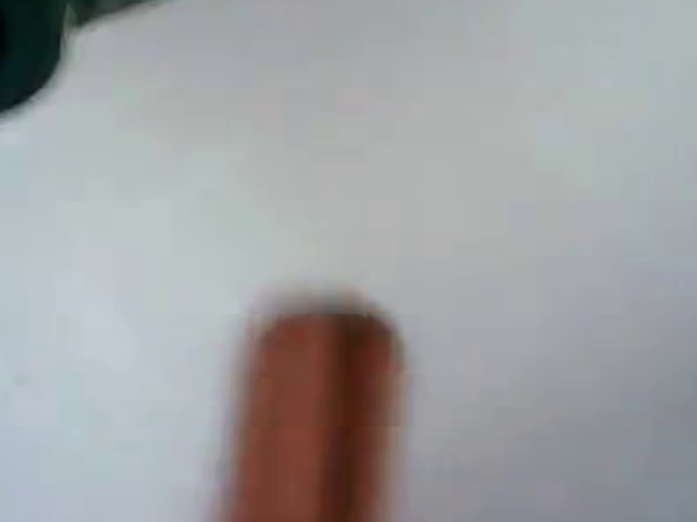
Estimate how far from the lens the spot at 625,13 is. [centimetres] Number only.
11.1
Tell me how far it is between the spot at 194,332 and the spot at 570,439. [centimetres] Number only.
6.6
Depth reading at the spot at 343,96, in centimetres? Number only.
11.8
Tell me if the spot at 493,514 is nearer to the camera than 20 centimeters.
Yes
Estimate the camera's range to the spot at 251,314. [centimetres] Number only.
13.1
Camera-to-spot at 210,161 range, in centimetres? Number only.
12.1
Tell me the distance between the camera and the spot at 570,439. [centimetres] Number only.
13.7
